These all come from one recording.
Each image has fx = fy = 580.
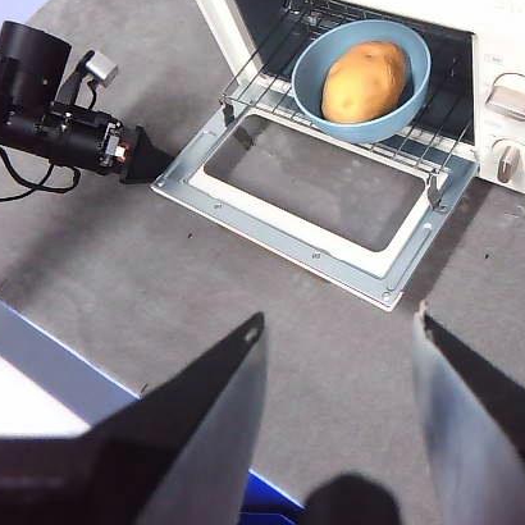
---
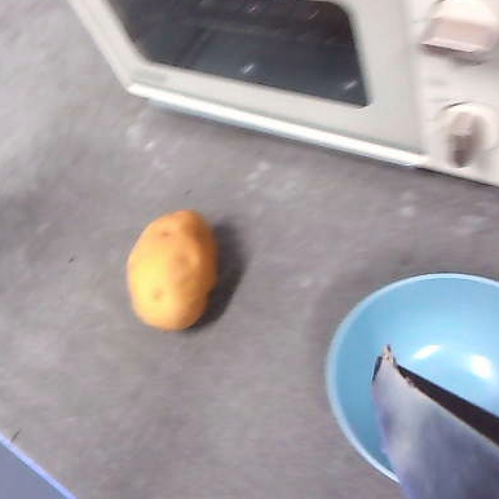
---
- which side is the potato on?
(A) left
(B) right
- (A) left
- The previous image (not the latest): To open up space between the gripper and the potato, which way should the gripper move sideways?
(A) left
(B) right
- (A) left
